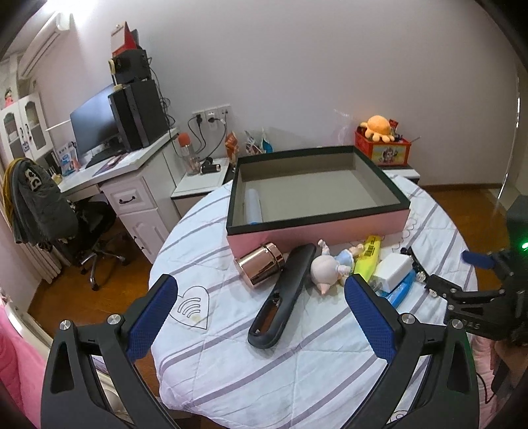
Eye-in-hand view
For the white block at (394, 272) versus the white roll in the camera frame, the vertical direction is down.
compared to the yellow packet, the long black handle is more to the left in this shot.
With the camera unmoved, the horizontal direction the monitor must move in to be centred is right.
Left/right direction to push the pig doll to the monitor: left.
Along the image's vertical axis, the monitor is displaced from the white block at (394, 272) in this direction: up.
To reach the blue box at (400, 291), the monitor would have to move horizontally in the image, toward the right.
